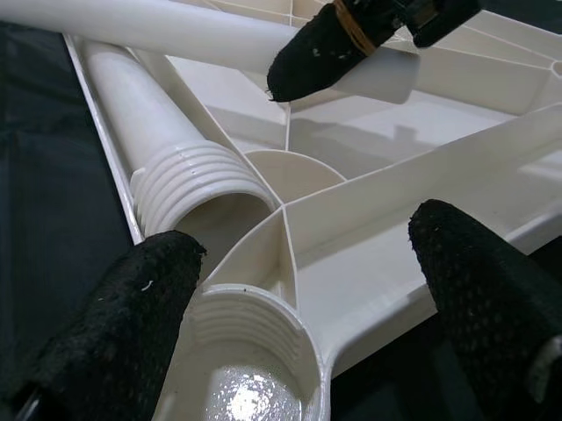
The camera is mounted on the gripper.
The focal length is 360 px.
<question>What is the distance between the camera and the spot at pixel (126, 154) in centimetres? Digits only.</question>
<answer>16.2</answer>
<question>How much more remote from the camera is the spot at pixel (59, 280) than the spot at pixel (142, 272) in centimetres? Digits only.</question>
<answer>6.8</answer>
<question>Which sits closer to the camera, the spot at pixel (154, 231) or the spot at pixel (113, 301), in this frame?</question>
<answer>spot at pixel (113, 301)</answer>
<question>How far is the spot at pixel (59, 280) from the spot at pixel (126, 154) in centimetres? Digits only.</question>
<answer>6.0</answer>
